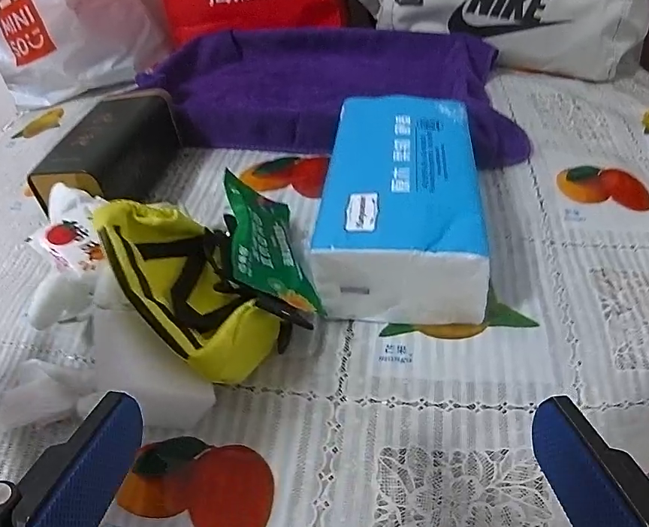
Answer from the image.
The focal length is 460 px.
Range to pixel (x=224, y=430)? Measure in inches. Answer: 8 in, roughly.
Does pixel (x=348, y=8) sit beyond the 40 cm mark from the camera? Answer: yes
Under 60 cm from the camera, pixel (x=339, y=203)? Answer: yes
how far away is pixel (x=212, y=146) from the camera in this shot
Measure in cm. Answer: I'd estimate 39 cm.
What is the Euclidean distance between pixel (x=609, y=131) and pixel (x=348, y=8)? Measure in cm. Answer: Roughly 35 cm in a straight line.
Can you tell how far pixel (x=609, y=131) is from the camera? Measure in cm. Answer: It's 37 cm away.
